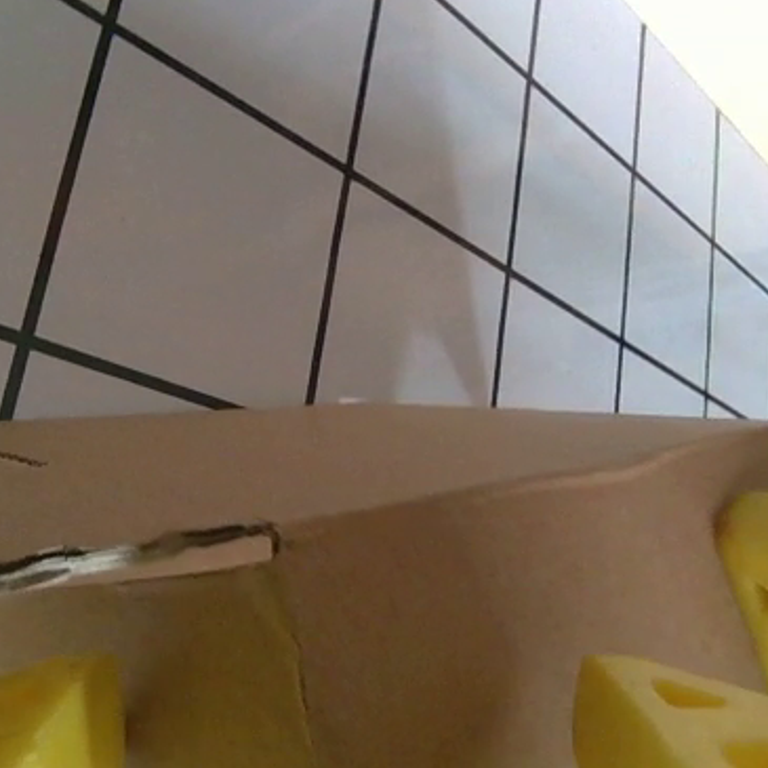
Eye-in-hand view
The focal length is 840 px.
[request] how far is the hand from the plain brown cardboard paper box at pixel column 348, row 695 at the finger tips
Tell me briefly.
[reply] approx 1.1 cm
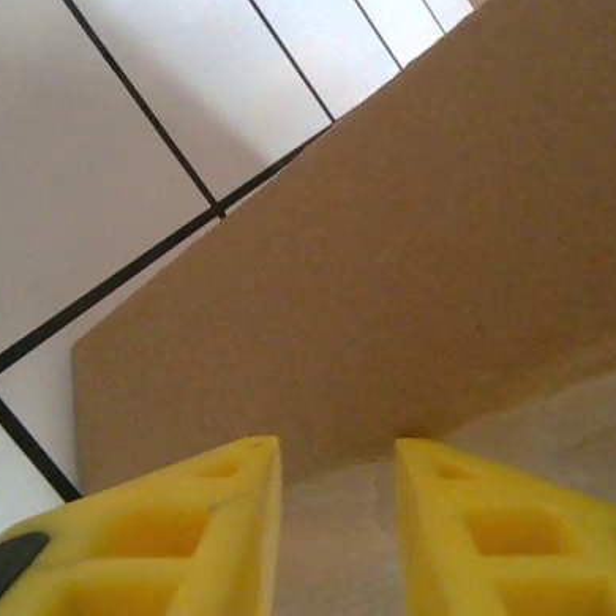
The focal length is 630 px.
[request] how far is the hand from the plain brown cardboard paper box at pixel column 539, row 253 at the finger tips
Tell me briefly.
[reply] approx 4.4 cm
